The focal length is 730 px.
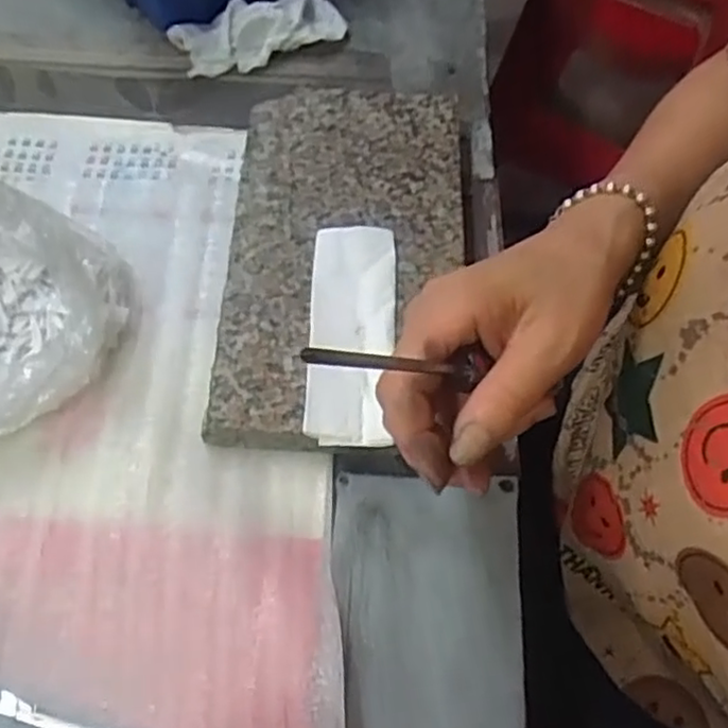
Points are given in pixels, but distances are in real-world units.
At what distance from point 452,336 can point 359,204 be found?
18.2cm

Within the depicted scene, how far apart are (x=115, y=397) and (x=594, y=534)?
26.5 centimetres

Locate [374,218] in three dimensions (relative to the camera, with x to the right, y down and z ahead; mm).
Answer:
(5, -83, 430)

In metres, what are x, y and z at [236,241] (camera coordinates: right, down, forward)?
(-0.073, -0.069, 0.417)

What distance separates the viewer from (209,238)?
451mm

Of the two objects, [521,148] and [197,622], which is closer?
[197,622]

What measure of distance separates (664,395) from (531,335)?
0.257 ft

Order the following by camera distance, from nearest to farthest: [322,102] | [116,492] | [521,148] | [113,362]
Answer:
[116,492] → [113,362] → [322,102] → [521,148]

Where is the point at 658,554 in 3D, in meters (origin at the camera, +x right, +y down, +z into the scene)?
(0.131, 0.086, 0.327)

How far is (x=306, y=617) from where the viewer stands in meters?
0.321

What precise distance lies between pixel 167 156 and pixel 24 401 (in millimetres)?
212

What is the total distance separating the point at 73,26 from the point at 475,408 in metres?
0.486

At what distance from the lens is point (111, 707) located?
312 mm

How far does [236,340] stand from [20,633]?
17.9 centimetres

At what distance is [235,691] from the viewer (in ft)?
1.010

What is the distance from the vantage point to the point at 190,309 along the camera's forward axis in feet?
1.394

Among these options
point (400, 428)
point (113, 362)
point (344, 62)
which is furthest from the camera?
point (344, 62)

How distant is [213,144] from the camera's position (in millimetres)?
491

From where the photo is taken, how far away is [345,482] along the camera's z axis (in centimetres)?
37.0

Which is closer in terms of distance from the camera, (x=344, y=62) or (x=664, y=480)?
(x=664, y=480)

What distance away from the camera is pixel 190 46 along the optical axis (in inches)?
20.52

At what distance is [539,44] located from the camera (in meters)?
1.092

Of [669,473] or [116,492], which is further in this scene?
[116,492]
